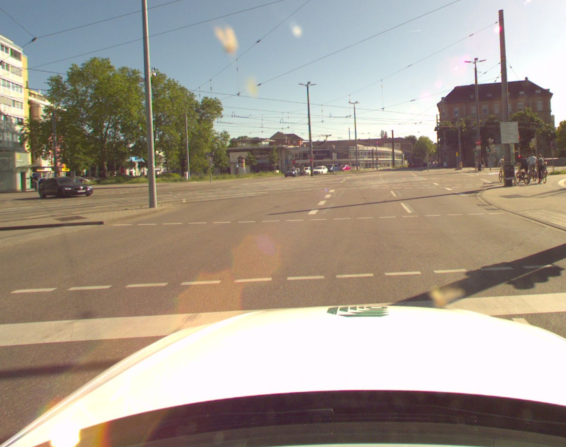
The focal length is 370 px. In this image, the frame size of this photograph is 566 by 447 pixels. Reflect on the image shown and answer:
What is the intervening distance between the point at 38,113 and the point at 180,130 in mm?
26294

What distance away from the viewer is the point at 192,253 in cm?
749

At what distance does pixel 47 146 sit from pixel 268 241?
6159cm

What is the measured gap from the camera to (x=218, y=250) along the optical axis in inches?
295

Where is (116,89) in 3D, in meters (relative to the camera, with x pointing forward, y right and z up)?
(56.65, -23.40, 19.25)

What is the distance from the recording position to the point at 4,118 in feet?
211

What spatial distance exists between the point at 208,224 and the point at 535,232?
834cm

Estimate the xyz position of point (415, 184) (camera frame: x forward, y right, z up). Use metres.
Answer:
(23.78, 8.98, 2.48)

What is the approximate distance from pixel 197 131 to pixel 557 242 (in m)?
73.7

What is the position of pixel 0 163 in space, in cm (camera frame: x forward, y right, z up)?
(4436, -2864, 657)

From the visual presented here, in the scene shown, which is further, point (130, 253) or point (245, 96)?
point (245, 96)

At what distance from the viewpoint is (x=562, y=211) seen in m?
9.69

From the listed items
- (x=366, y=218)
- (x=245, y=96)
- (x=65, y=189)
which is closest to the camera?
(x=366, y=218)

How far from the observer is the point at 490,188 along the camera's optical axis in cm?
1882

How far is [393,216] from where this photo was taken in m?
10.8

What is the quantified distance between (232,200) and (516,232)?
13263 mm

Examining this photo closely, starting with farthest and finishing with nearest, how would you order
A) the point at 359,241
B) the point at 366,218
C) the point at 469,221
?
the point at 366,218 > the point at 469,221 > the point at 359,241

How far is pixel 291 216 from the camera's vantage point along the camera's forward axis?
39.4 feet

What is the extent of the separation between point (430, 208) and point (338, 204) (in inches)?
154

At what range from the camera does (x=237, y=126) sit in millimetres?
33785

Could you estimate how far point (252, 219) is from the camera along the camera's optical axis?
38.4ft

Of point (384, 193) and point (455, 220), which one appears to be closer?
point (455, 220)

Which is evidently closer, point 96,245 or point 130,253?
point 130,253
